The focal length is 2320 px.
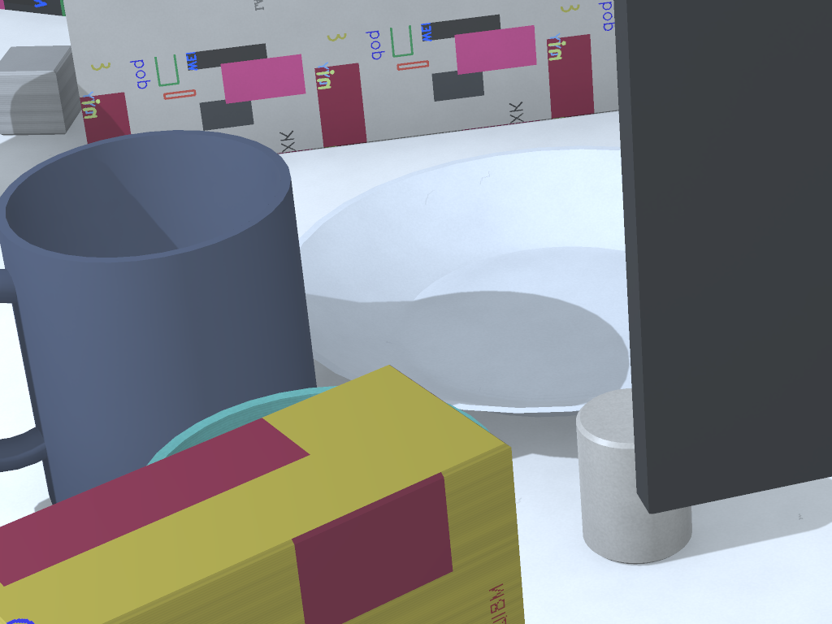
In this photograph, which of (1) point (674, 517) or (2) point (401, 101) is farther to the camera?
(2) point (401, 101)

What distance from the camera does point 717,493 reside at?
471mm

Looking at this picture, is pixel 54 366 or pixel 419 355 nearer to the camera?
pixel 54 366

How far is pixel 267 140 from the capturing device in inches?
36.43

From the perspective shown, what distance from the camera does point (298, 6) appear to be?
90.0cm

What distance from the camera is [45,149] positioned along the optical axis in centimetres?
95.3

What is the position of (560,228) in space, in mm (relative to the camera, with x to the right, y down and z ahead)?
(52, -30, 835)

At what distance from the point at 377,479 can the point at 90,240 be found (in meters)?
0.337

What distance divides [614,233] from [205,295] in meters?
0.218

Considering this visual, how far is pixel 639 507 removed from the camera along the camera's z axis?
653 mm

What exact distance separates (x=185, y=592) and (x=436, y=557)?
0.170 ft

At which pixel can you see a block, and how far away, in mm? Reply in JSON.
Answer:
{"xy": [38, 91], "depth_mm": 955}

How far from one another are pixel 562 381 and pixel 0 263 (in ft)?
0.779

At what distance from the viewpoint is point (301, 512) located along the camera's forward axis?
1.316 ft

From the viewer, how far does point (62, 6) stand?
3.549 feet

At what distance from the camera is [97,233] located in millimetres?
728

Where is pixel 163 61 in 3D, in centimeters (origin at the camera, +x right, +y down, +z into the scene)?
(-9.8, -9.8, 90.4)
